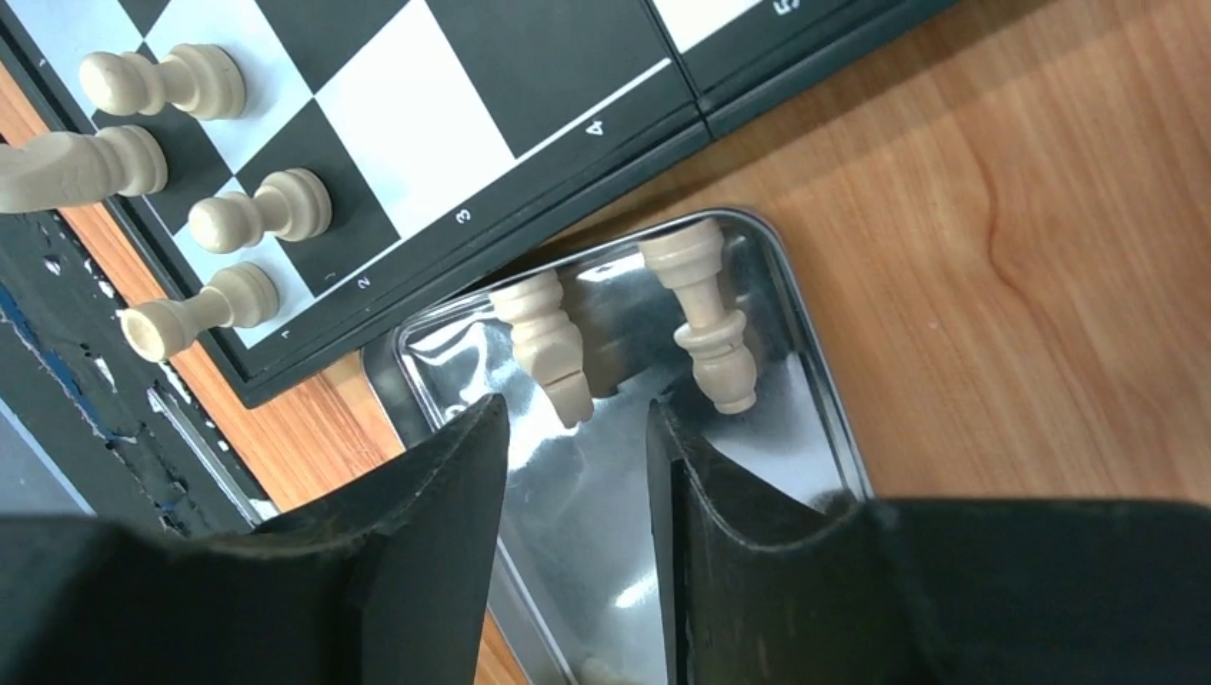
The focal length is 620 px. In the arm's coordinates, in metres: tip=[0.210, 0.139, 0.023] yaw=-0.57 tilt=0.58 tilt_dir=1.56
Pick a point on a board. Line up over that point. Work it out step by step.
Board: at (477, 117)
Spot straight below the gripper: (575, 413)
Error right in the image ≈ -0.015 m
Error up in the image ≈ 0.068 m
Image right, in the arm's axes = (cos(yaw), sin(yaw)) = (cos(-0.57), sin(-0.57)) = (0.842, -0.540)
Image up, in the arm's axes = (-sin(yaw), cos(yaw)) = (0.540, 0.842)
Move = error right * image right + error up * image up = -0.015 * (0.842, -0.540) + 0.068 * (0.540, 0.842) = (0.024, 0.065) m
Target = tip + move = (0.210, 0.139) + (0.024, 0.065) = (0.234, 0.204) m
Distance to move = sqrt(0.024^2 + 0.065^2) = 0.069 m
Lined up to begin with (within 0.02 m)? 0.069 >= 0.02, so no
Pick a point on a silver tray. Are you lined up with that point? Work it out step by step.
Silver tray: at (573, 605)
Spot straight below the gripper: (575, 413)
Error right in the image ≈ -0.009 m
Error up in the image ≈ -0.079 m
Image right, in the arm's axes = (cos(yaw), sin(yaw)) = (cos(-0.57), sin(-0.57)) = (0.842, -0.540)
Image up, in the arm's axes = (-sin(yaw), cos(yaw)) = (0.540, 0.842)
Move = error right * image right + error up * image up = -0.009 * (0.842, -0.540) + (-0.079) * (0.540, 0.842) = (-0.050, -0.062) m
Target = tip + move = (0.210, 0.139) + (-0.050, -0.062) = (0.160, 0.077) m
Distance to move = sqrt((-0.050)^2 + (-0.062)^2) = 0.080 m
Lined up (within 0.02 m)? 0.080 >= 0.02, so no
